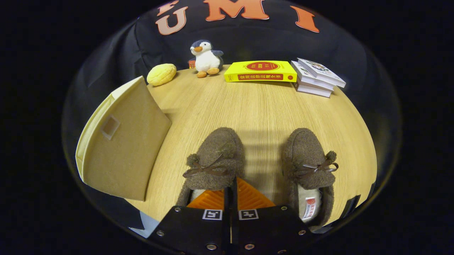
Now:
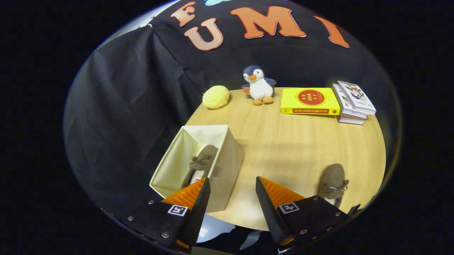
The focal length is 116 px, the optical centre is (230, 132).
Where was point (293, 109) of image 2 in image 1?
[239, 75]
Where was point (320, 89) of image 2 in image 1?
[275, 61]
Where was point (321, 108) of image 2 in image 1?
[273, 72]
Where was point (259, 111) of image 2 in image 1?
[201, 81]
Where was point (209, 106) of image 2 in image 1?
[152, 82]
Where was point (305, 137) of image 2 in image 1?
[251, 102]
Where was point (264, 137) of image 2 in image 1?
[199, 104]
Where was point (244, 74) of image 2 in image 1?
[191, 47]
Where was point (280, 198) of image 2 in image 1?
on the gripper
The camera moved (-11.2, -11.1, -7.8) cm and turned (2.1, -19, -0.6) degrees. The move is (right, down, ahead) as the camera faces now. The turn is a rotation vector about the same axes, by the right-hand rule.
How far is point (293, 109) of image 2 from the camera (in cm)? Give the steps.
Match in image 1: (239, 75)
Lens distortion: too large to triangulate
Depth ≈ 43.3 cm
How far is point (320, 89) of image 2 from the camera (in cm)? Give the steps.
Match in image 1: (275, 61)
Lens distortion: too large to triangulate
Depth ≈ 40.8 cm
